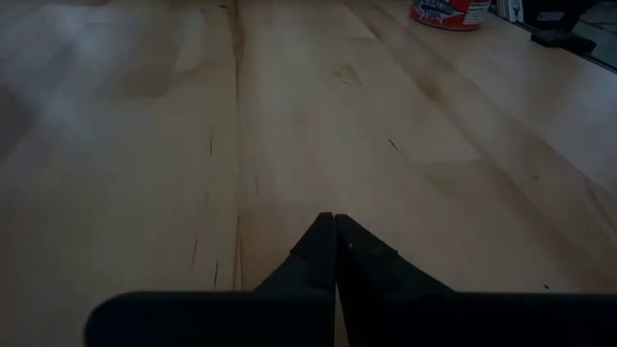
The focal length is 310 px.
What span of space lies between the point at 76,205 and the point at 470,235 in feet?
0.553

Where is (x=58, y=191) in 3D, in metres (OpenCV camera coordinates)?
(-0.112, 0.007, 0.137)

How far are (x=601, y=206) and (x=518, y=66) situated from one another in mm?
175

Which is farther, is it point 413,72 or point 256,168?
point 413,72

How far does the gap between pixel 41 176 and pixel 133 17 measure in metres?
0.237

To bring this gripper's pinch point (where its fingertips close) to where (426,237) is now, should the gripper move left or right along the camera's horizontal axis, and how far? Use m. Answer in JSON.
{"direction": "right", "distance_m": 0.039}

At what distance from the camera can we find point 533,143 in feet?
0.620

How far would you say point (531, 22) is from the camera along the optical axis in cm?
48.4

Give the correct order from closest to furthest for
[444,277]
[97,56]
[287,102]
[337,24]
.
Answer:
1. [444,277]
2. [287,102]
3. [97,56]
4. [337,24]

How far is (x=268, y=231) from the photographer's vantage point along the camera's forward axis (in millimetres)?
128

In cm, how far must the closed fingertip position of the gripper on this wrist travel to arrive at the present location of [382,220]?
3.4

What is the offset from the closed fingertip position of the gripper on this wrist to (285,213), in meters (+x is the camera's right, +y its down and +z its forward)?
(-0.021, -0.003, 0.027)

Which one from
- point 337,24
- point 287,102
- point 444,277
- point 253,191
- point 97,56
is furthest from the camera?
point 337,24

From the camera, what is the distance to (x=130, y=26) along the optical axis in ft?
0.964

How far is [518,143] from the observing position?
187 mm

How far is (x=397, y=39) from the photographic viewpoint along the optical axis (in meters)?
0.312

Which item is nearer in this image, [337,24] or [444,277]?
[444,277]

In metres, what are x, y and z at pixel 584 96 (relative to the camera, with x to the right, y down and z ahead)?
(0.213, -0.062, 0.240)

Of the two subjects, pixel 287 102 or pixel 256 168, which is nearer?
pixel 256 168

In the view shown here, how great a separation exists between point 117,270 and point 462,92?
241 mm

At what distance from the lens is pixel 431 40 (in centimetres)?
31.6

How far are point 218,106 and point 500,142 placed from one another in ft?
0.574

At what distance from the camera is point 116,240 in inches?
4.75

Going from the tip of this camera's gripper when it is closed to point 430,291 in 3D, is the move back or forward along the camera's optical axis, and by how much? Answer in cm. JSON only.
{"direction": "back", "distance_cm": 5.3}

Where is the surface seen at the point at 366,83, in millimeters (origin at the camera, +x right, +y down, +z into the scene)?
(42, -70, 235)

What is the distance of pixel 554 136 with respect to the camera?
196mm

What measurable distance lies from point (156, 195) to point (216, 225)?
0.034 m
